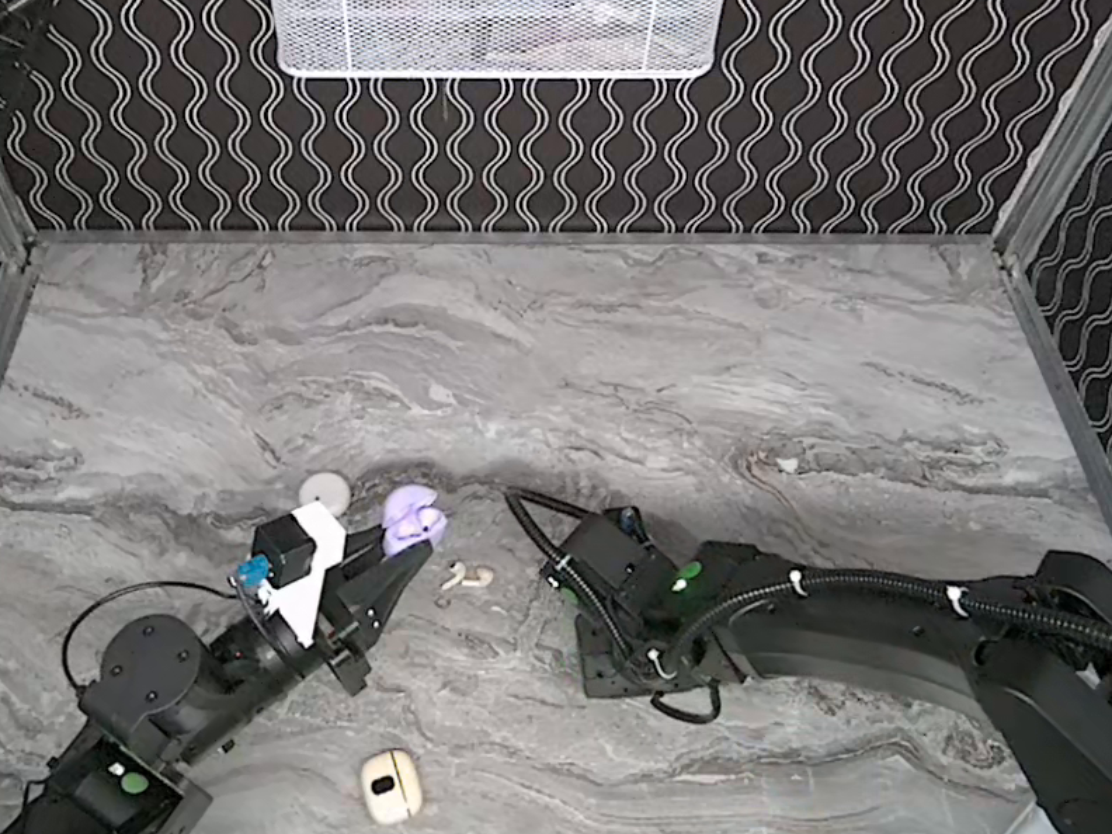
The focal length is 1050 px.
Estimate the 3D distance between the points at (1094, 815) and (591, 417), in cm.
63.8
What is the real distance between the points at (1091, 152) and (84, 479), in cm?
110.6
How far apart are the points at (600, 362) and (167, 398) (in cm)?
45.6
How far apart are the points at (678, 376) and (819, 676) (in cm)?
53.6
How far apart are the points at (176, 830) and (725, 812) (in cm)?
44.2
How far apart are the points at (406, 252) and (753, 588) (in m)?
0.697
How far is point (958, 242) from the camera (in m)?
1.239
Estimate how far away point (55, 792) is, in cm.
61.1
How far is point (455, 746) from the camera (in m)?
0.865
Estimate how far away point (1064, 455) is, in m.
1.053
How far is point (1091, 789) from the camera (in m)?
0.462
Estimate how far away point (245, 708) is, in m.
0.657
